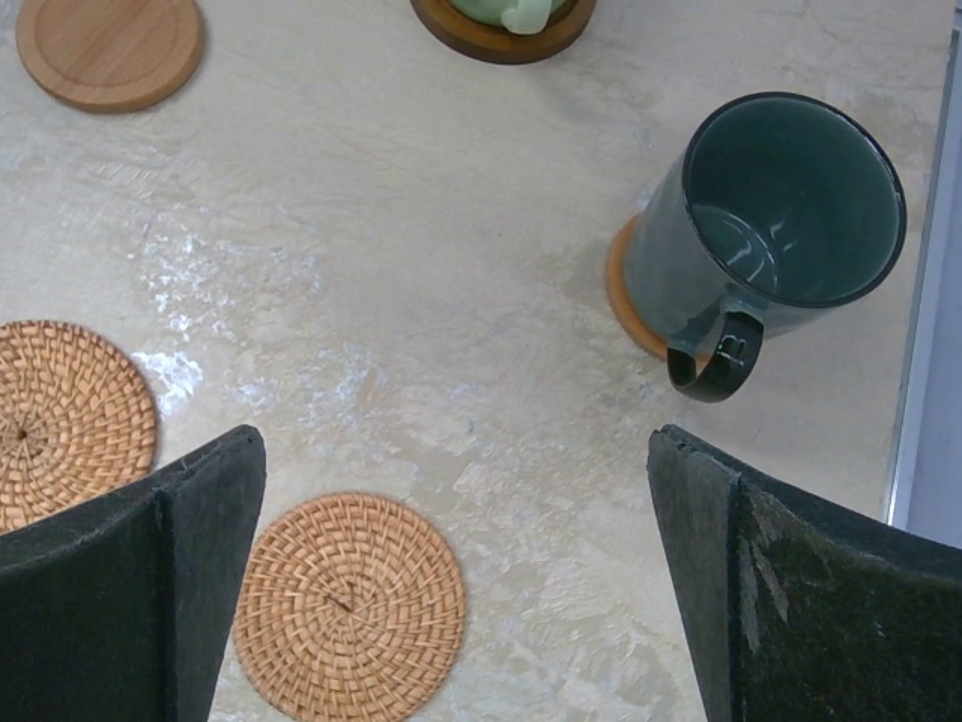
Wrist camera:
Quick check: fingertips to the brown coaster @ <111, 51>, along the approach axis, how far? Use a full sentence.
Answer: The remaining forward travel before the fingers are even with the brown coaster @ <111, 51> is 25.0 cm.
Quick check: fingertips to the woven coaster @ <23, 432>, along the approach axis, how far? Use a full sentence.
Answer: The remaining forward travel before the fingers are even with the woven coaster @ <23, 432> is 7.4 cm.
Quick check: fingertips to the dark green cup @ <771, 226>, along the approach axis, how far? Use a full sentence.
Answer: The remaining forward travel before the fingers are even with the dark green cup @ <771, 226> is 17.3 cm.
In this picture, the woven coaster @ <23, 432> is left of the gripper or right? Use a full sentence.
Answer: The side of the gripper that the woven coaster @ <23, 432> is on is the left.
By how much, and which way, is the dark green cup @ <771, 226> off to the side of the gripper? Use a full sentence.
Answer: The left/right gap between the gripper fingers and the dark green cup @ <771, 226> measures 15.3 cm to the right.
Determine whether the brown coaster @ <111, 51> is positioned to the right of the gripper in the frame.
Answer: no
